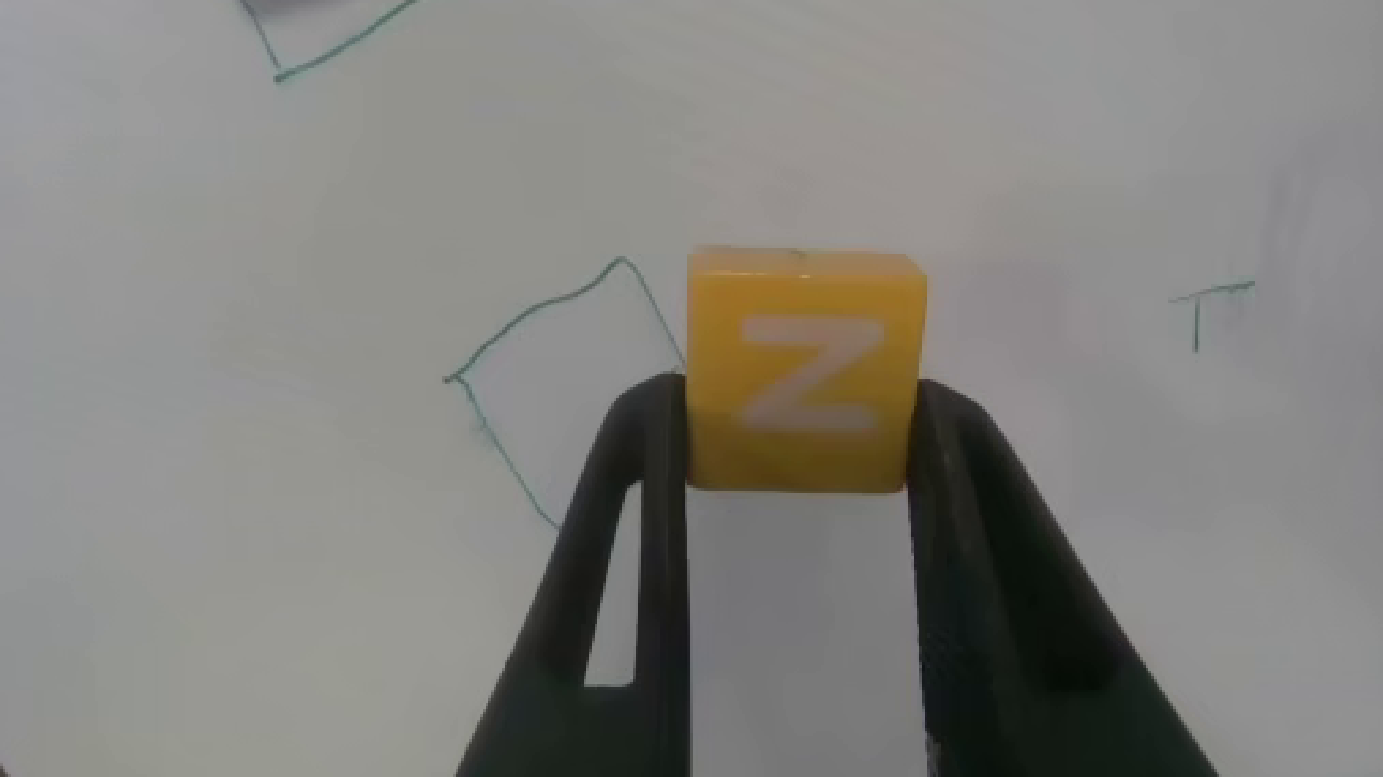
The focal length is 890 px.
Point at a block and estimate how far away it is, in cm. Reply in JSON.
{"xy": [806, 317], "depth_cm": 11.3}
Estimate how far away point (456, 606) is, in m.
0.223
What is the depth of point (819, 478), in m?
0.122
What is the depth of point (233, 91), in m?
0.174
